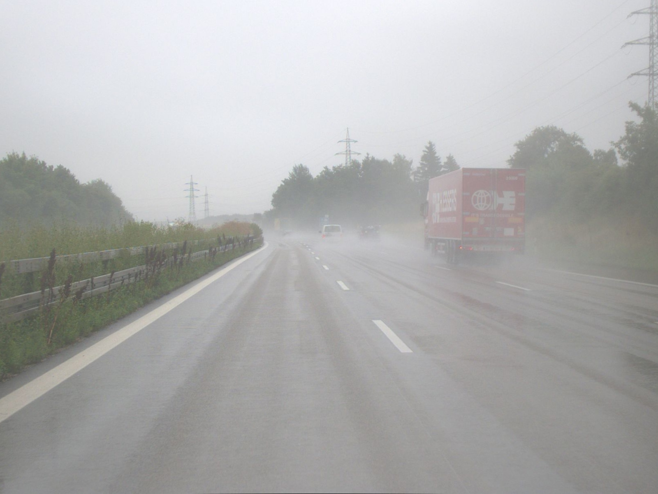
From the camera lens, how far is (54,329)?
677 inches

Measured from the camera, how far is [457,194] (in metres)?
56.5

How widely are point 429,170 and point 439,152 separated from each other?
2.64 ft

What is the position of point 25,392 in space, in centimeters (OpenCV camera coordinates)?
(-280, 133, 1297)

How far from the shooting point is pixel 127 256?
2767 centimetres

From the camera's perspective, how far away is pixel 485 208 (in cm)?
5627

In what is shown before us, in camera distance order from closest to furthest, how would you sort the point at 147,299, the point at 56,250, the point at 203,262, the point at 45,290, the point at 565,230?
the point at 45,290 → the point at 56,250 → the point at 147,299 → the point at 203,262 → the point at 565,230

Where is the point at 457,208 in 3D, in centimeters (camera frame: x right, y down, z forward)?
(515, -154, 5647)

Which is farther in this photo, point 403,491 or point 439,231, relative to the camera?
point 439,231

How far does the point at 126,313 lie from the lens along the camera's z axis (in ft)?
77.3

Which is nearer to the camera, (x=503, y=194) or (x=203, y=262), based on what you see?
(x=203, y=262)

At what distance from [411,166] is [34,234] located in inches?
1481

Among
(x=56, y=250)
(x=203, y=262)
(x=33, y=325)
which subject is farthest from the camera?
(x=203, y=262)

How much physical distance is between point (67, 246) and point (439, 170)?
3467cm

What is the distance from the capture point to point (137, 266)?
2906 cm

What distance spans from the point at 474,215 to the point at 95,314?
37320mm

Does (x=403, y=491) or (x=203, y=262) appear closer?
(x=403, y=491)

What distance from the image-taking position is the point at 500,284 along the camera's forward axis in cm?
5646

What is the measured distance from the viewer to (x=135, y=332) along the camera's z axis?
20280 mm

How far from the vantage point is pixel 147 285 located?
94.4ft

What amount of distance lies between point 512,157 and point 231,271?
14562 mm

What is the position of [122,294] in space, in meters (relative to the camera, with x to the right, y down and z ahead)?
(-3.71, 0.85, 25.24)

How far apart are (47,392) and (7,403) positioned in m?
0.84
